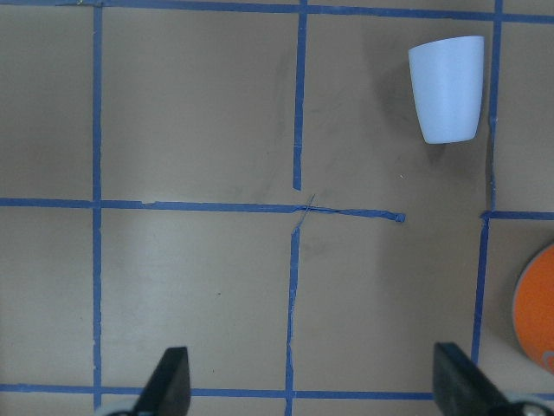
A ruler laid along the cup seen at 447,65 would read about 107 mm.
